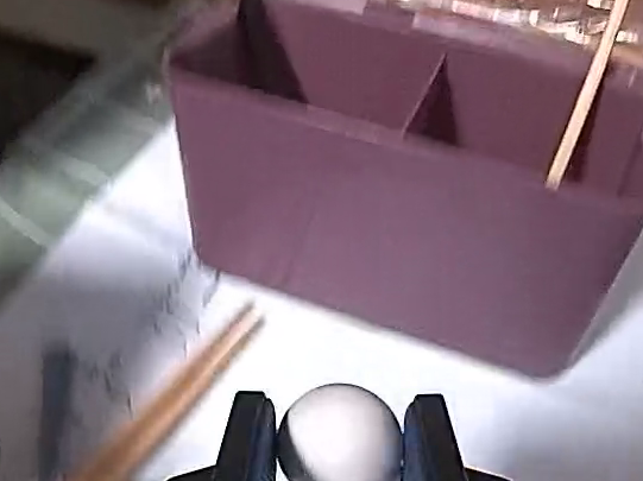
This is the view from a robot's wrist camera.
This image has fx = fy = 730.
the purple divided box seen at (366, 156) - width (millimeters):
178
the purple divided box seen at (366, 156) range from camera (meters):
0.254
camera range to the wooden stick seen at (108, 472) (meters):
0.268
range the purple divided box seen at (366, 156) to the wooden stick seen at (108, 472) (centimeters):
15.9
